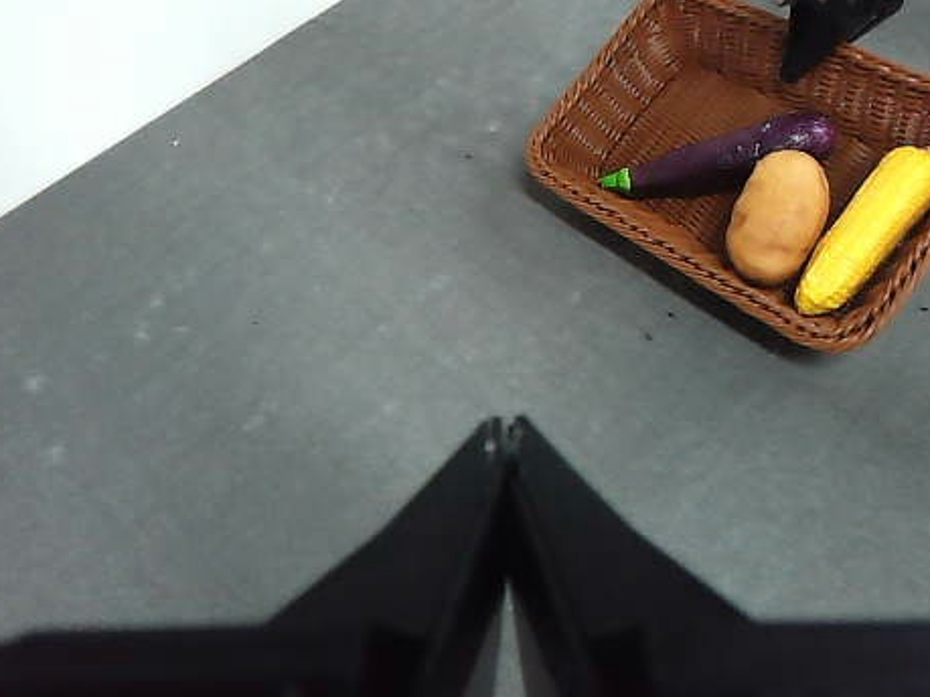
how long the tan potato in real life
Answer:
around 9.4 cm
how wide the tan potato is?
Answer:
around 5.5 cm
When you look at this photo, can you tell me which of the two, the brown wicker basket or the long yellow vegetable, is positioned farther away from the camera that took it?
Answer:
the brown wicker basket
